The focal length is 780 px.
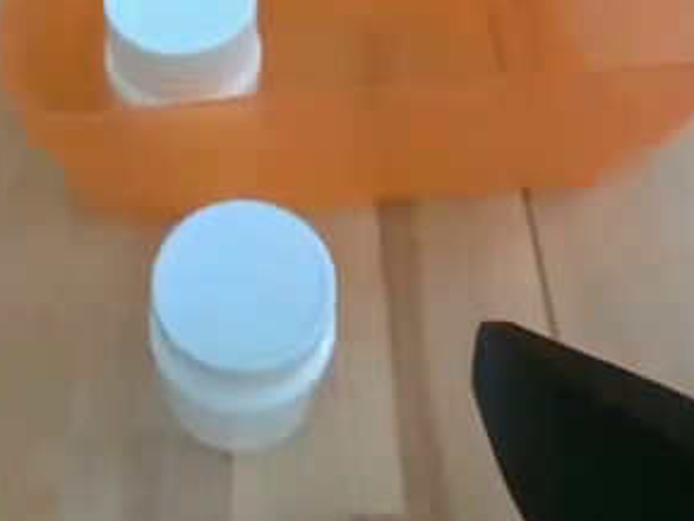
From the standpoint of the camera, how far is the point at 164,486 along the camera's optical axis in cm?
19.9

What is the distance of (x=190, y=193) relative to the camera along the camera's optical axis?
0.214 metres

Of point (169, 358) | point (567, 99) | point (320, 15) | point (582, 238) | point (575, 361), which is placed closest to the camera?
point (575, 361)

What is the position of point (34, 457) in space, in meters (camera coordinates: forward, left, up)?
(0.196, 0.082, -0.052)

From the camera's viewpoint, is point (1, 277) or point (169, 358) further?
point (1, 277)

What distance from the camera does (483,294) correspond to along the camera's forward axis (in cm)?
23.5

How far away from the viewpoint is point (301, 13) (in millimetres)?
268

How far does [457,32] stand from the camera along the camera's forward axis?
0.272 metres

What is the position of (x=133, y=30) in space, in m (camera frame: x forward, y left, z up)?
(0.169, 0.048, 0.052)

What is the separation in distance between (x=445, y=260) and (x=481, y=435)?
5.0 cm

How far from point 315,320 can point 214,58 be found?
0.066 meters

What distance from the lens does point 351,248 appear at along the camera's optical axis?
9.22 inches

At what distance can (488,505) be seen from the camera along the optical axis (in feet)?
0.692

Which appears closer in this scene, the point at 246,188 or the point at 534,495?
the point at 534,495

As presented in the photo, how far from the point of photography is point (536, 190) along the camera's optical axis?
251 millimetres

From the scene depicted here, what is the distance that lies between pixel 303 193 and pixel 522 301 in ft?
0.223

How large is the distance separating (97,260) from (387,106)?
0.314ft

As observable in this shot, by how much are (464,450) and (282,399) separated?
0.226ft

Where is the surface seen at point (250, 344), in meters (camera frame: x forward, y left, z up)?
(0.146, 0.018, -0.016)

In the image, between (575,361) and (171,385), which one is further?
(171,385)

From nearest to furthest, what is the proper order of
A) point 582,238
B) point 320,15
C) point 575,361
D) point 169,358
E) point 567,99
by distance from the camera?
1. point 575,361
2. point 169,358
3. point 567,99
4. point 582,238
5. point 320,15

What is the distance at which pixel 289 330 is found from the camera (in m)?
0.149

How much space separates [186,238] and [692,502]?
3.96 inches
